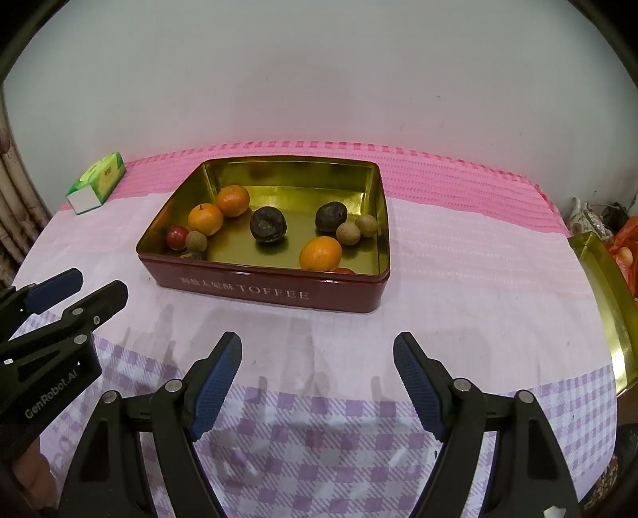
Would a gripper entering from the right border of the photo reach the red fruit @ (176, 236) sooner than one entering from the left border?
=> No
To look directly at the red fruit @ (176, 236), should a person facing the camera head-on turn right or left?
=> Right
